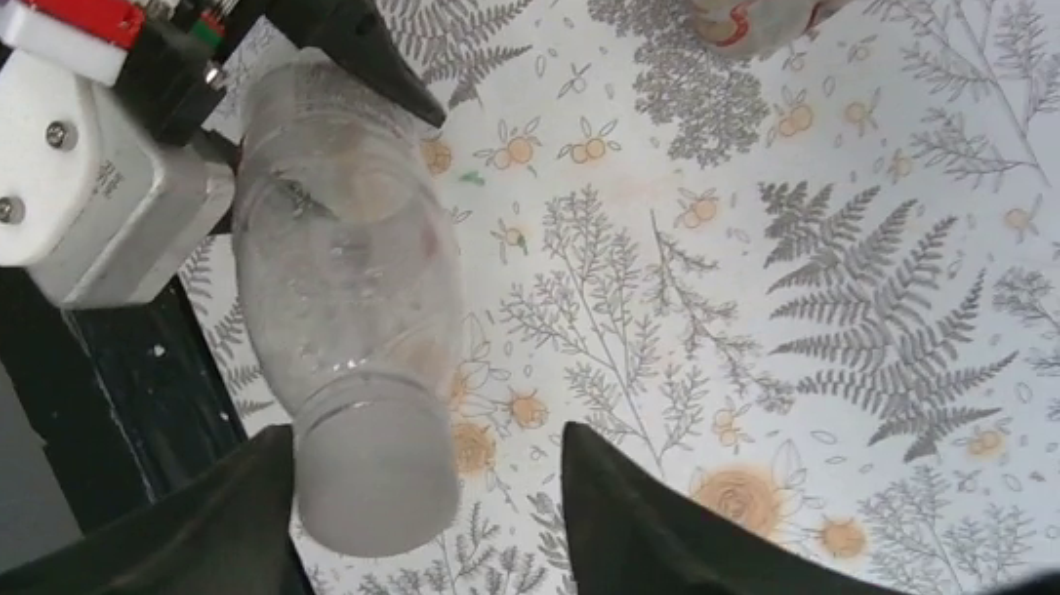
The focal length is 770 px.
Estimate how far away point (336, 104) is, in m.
0.236
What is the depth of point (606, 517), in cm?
10.9
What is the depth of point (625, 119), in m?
0.371
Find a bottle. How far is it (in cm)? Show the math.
Location: (342, 231)
Endpoints: (244, 315), (459, 290)
Size in the image = sqrt((459 - 244)^2 + (315 - 290)^2) = 216 px
True size: about 5.3 cm
Distance from the camera = focal length * true size / size in the image = 770 * 5.3 / 216 = 18.9 cm
